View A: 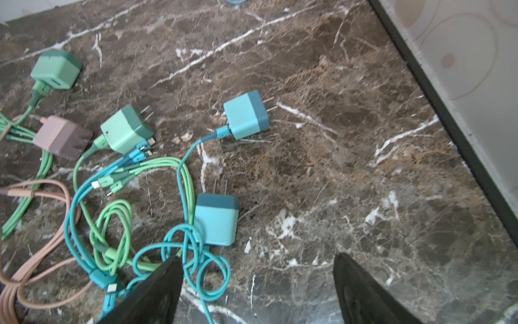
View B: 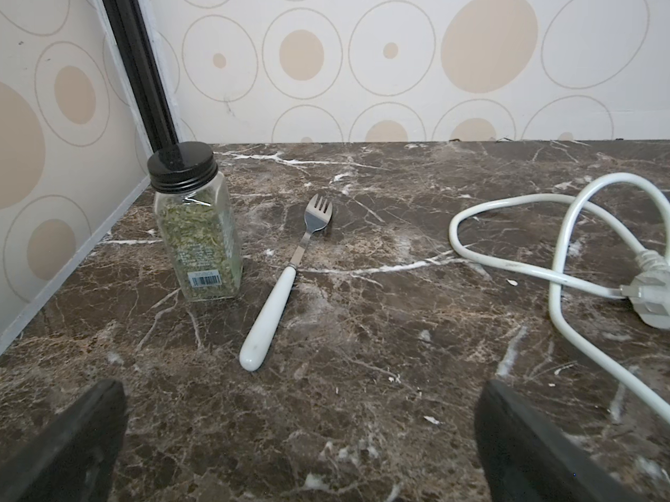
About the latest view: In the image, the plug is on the right.
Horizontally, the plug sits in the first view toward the left.
